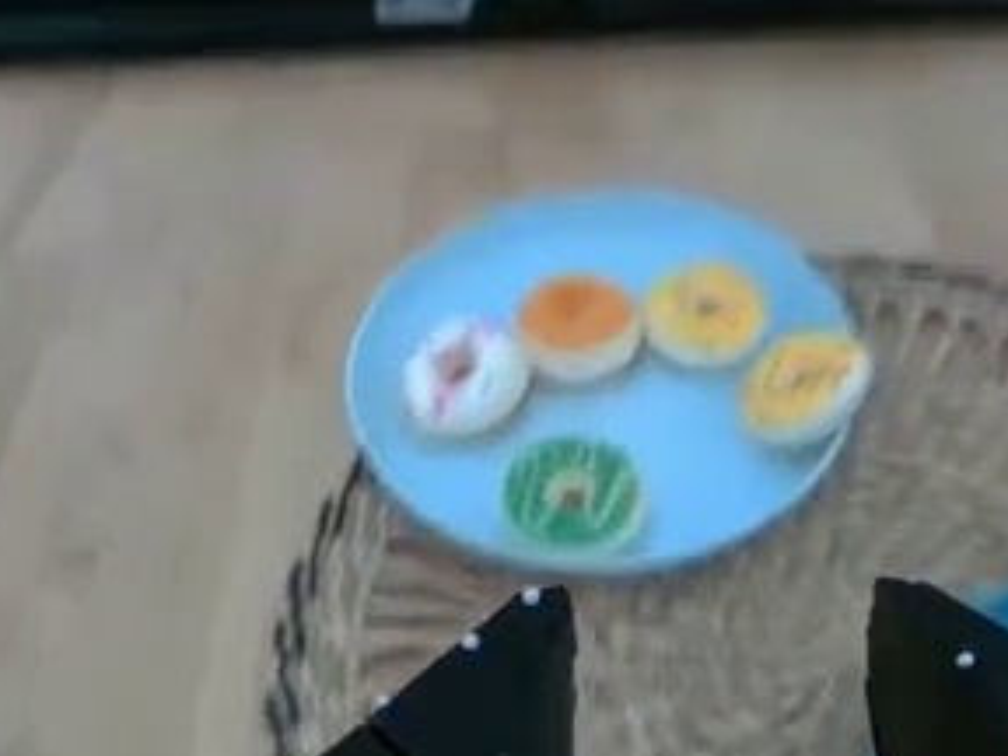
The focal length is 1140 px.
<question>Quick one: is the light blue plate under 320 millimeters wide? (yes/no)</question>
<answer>yes</answer>
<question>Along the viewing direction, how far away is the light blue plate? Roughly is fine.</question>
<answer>about 399 millimeters</answer>
